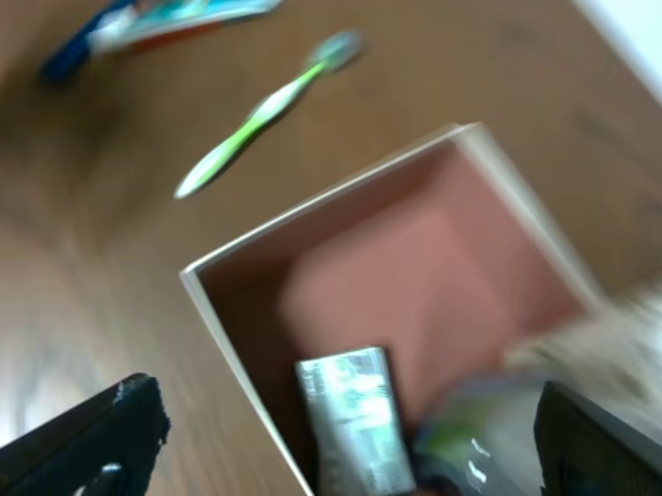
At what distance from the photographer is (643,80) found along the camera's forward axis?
45.2 cm

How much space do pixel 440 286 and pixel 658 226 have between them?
0.216 m

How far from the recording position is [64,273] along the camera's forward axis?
314mm

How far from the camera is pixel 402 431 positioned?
313 millimetres

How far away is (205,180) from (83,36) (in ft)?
0.511

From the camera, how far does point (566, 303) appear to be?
0.280 m

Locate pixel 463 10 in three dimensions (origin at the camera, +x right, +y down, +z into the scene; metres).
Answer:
(0.129, -0.229, 0.448)

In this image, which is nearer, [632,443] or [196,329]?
[632,443]

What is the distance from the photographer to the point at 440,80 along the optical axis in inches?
16.38

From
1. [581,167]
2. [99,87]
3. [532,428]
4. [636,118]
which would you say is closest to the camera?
[532,428]

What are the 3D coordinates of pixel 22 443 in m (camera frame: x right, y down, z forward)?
(-0.042, 0.027, 0.065)

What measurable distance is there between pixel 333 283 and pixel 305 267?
23mm

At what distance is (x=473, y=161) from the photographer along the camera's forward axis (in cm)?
28.8

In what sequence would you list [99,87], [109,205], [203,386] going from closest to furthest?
[203,386]
[109,205]
[99,87]

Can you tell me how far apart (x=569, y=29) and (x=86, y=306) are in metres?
0.499

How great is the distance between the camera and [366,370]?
11.65 inches

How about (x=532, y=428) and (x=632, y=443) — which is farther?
(x=532, y=428)

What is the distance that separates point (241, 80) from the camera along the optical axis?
383 millimetres

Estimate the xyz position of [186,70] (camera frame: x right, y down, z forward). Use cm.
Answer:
(-11.5, -14.3, 37.8)

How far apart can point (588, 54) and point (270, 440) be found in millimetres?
457

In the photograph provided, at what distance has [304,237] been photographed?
306mm

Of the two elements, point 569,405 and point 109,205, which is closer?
point 569,405

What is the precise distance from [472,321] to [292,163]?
0.182 meters
